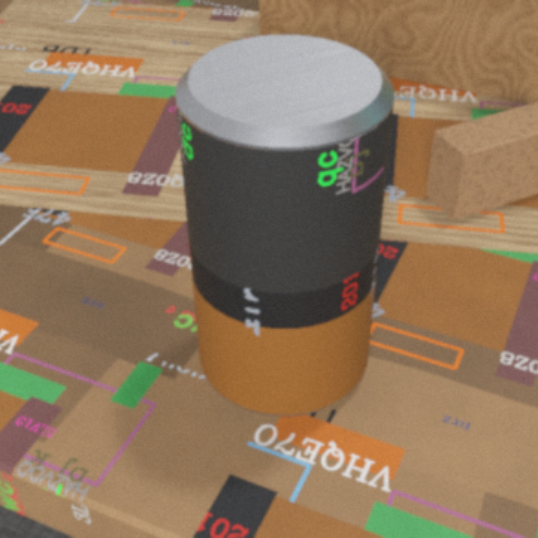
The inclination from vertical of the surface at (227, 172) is 0 degrees.
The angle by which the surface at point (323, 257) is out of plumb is 0 degrees.
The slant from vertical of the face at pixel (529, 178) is 0 degrees.
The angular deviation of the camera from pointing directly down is 49 degrees.
